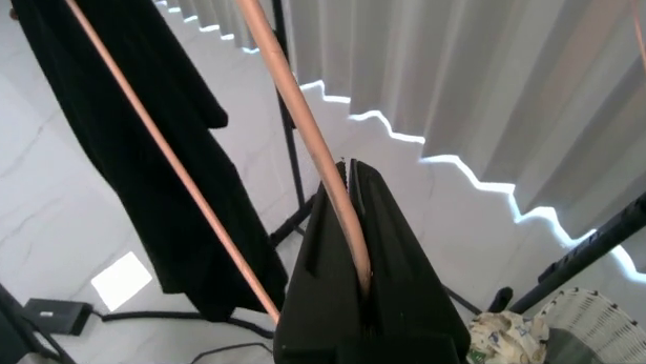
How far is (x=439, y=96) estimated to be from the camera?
126.1 cm

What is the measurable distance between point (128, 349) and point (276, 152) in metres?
0.906

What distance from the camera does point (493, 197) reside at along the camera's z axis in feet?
4.365

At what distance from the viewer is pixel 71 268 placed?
3.933 feet

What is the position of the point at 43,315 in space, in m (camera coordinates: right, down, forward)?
(-0.898, 0.427, 1.068)

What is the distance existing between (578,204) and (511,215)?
21.3cm

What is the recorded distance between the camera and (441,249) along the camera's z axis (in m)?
1.217

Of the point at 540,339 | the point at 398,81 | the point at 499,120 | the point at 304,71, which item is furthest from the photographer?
the point at 304,71

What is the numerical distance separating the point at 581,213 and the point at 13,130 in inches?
97.46

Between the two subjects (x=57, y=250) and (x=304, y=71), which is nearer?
(x=57, y=250)

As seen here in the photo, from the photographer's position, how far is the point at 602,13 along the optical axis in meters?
0.803

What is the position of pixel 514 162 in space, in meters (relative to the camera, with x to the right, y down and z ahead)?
(0.702, -0.072, 1.241)

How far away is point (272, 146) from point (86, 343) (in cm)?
97.9

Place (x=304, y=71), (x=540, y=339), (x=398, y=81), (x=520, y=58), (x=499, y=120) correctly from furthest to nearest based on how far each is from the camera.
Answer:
(x=304, y=71), (x=398, y=81), (x=499, y=120), (x=520, y=58), (x=540, y=339)

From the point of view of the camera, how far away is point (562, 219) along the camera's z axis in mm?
1218

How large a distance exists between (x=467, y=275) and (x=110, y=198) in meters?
1.412

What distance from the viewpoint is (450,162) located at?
144.6cm

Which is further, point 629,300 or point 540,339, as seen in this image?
point 629,300

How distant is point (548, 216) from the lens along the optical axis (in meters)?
1.253

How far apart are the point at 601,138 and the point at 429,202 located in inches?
22.45

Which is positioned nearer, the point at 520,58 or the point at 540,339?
the point at 540,339

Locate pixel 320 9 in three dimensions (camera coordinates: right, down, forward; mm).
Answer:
(-9, -719, 1410)

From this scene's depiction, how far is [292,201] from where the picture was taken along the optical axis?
53.63 inches
